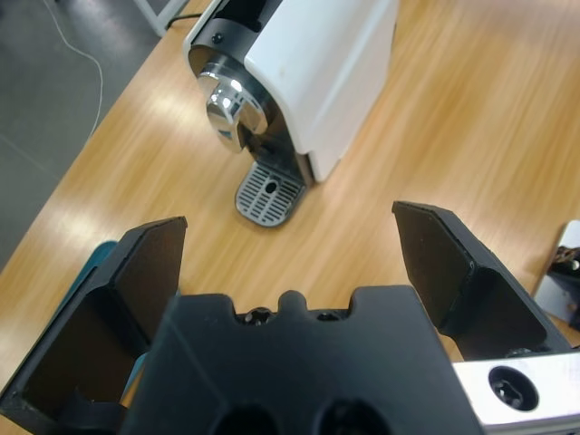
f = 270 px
How far does the spot at pixel column 122, row 326 sit from the drip grate at column 267, row 192? I need it in cm.
about 29.3 centimetres

Under 68 centimetres from the camera, the drip grate at column 267, row 192? Return a boolean.
true

From where the camera stands, is the spot at pixel column 166, row 261 or the spot at pixel column 135, row 183 closer?
the spot at pixel column 166, row 261

Could you check if the spot at pixel column 149, row 296 is closer to the camera than 14 centimetres? Return a boolean.
true

